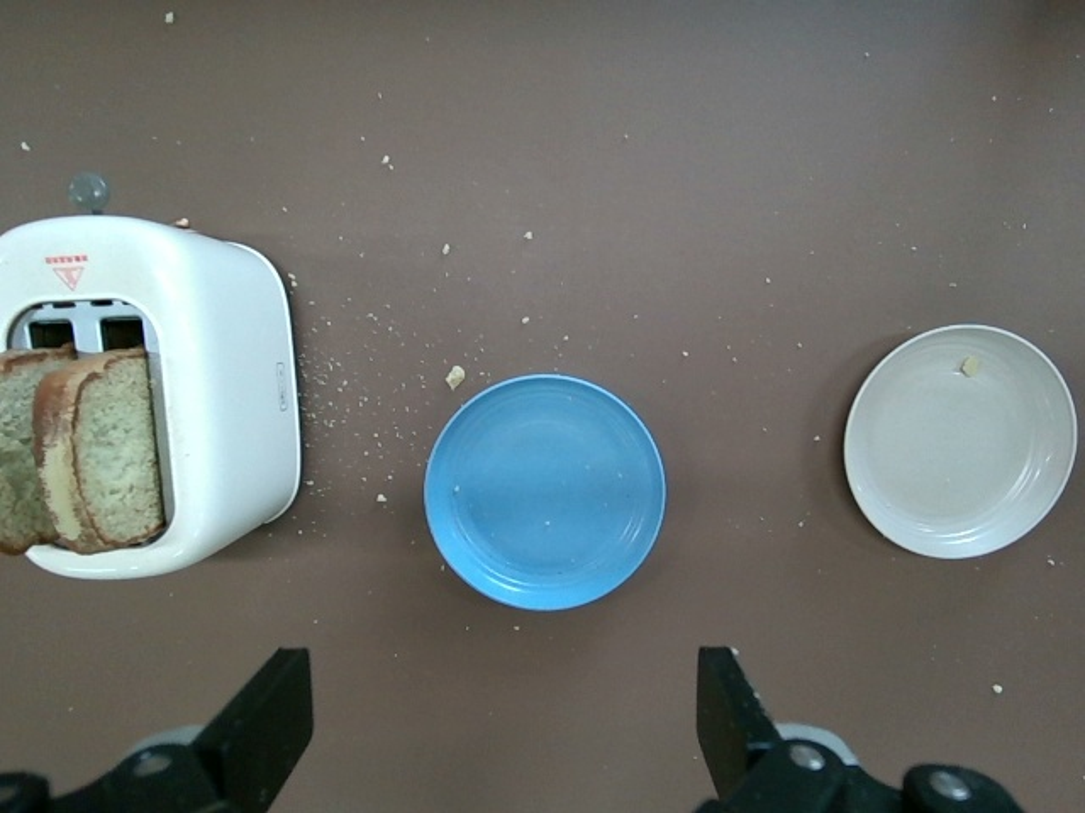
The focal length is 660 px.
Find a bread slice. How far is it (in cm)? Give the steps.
Position in the image: (95, 449)
Edges: (85, 357), (107, 549)
Span in pixels = √((107 - 85)² + (549 - 357)²) = 193 px
Physical span ≈ 10.3 cm
Distance = focal length · physical span / span in pixels = 660 · 10.3 / 193 = 35.2 cm
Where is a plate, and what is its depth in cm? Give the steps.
Position in the image: (962, 424)
Edges: (960, 326), (960, 558)
Span in pixels = 558 - 326 = 232 px
Physical span ≈ 19.7 cm
Distance = focal length · physical span / span in pixels = 660 · 19.7 / 232 = 56.0 cm
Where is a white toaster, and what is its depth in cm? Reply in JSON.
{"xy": [99, 283], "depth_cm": 38.1}
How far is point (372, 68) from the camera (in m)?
0.525
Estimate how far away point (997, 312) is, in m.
0.553
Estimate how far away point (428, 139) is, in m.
0.531
